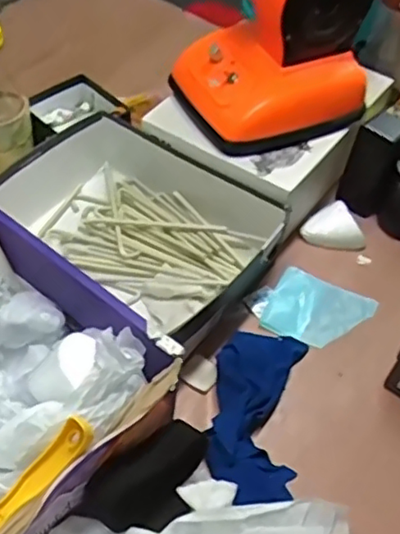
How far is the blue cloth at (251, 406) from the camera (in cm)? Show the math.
Edges: (260, 334), (245, 505)
Actual size: about 18.9 cm
Size in pixels = sqrt((260 - 245)^2 + (505 - 334)^2) = 172 px
Focal length: about 640 px
Distance = focal length * actual size / size in pixels = 640 * 18.9 / 172 = 70.3 cm
